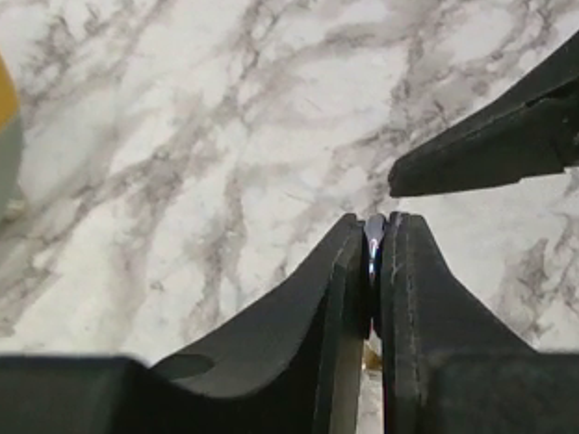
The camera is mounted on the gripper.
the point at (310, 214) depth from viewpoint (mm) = 517
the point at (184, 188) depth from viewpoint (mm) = 532
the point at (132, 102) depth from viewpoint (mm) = 570
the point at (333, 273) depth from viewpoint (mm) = 108
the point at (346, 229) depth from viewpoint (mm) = 131
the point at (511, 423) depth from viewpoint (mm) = 31
